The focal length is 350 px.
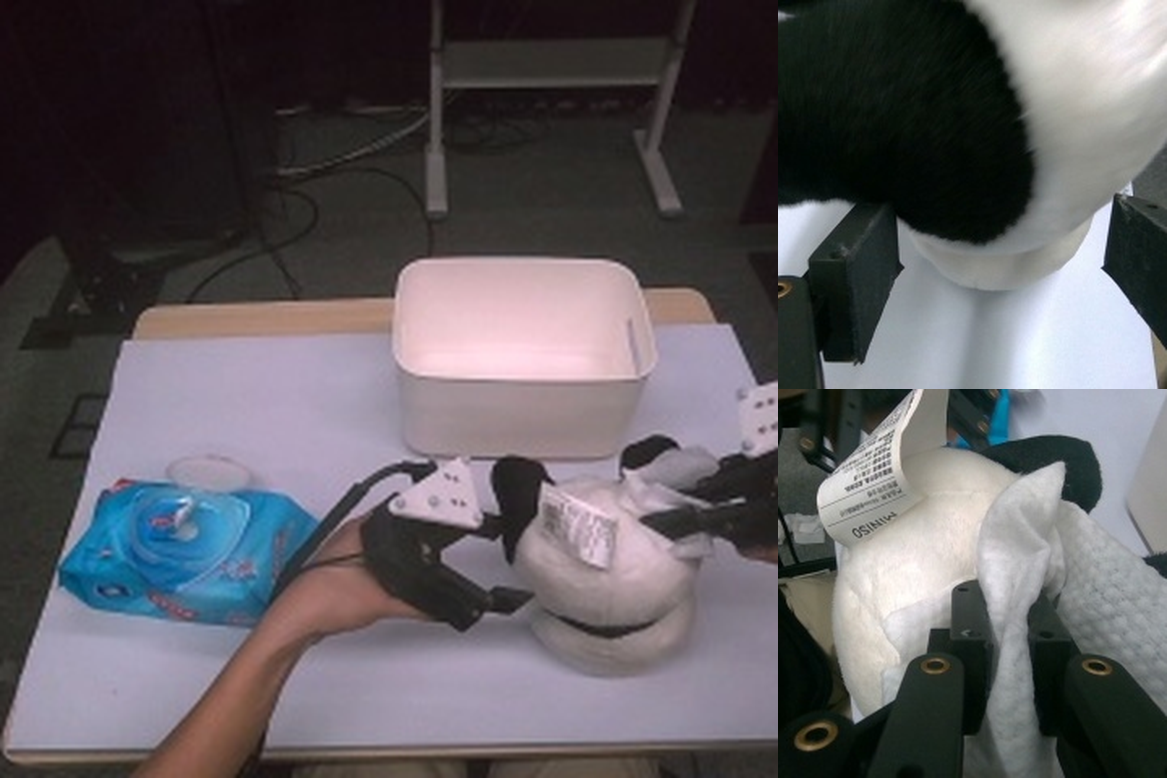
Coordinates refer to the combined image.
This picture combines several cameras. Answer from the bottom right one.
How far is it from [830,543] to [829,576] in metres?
0.809

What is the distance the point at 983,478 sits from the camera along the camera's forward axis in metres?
0.155

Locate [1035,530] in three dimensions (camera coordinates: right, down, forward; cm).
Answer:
(1.8, -1.5, 10.0)

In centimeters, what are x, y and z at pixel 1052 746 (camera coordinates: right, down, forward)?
(1.8, 3.7, 8.0)

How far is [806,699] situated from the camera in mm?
385

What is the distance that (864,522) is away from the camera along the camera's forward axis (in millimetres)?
150

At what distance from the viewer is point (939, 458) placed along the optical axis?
6.16 inches

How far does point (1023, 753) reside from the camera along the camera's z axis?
0.075 m

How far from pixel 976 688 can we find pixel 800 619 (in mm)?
413

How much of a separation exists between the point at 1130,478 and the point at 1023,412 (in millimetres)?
168

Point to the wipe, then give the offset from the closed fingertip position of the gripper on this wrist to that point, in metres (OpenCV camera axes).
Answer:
(1102, 624), offset (0.033, 0.005, -0.010)

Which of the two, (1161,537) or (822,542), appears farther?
(822,542)

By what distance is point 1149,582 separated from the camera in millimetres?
101

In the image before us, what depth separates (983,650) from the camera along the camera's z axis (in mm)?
77

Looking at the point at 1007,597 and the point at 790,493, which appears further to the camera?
the point at 790,493

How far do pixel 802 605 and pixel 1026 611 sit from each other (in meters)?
0.418

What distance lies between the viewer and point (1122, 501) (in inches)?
14.98

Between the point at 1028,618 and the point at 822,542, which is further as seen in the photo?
the point at 822,542
